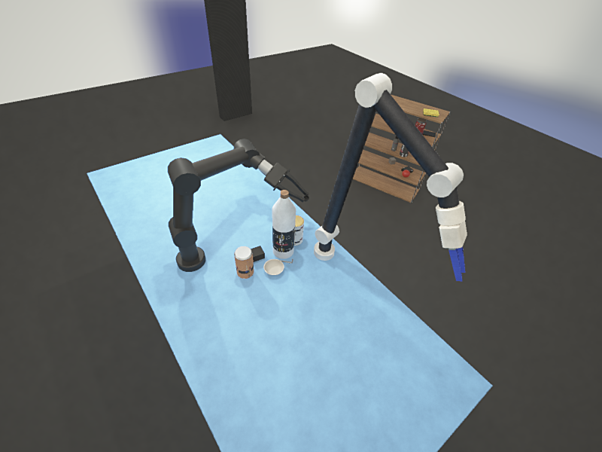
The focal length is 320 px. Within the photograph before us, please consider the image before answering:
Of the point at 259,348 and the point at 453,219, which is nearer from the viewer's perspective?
the point at 453,219

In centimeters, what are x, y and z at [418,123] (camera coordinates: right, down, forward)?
(96.2, -83.9, 262.6)

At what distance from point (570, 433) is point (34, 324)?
3192 mm

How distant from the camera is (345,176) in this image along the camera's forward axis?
1011mm

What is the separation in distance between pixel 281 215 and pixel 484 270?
2.080m

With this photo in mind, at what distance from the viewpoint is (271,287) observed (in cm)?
121.4

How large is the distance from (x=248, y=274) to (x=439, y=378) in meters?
0.729

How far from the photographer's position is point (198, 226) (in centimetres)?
142.1

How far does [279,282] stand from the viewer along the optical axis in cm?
123.1

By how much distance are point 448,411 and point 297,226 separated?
780mm

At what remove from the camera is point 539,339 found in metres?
2.134

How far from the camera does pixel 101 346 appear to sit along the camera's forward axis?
1.949 meters

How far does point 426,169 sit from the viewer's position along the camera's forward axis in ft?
2.716

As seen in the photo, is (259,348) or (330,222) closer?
(259,348)

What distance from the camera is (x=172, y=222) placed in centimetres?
113.8

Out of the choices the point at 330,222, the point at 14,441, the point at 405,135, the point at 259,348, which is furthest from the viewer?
the point at 14,441

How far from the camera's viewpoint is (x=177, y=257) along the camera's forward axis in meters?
1.249

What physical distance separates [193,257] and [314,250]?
0.475 meters

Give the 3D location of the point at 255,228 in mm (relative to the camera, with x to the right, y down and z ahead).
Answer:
(-202, 12, 1429)

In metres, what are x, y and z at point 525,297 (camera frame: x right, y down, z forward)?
(1.651, 0.528, 2.363)

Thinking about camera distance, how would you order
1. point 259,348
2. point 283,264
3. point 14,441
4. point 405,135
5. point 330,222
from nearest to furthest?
point 405,135 < point 259,348 < point 330,222 < point 283,264 < point 14,441

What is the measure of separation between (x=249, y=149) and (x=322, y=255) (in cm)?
51.0
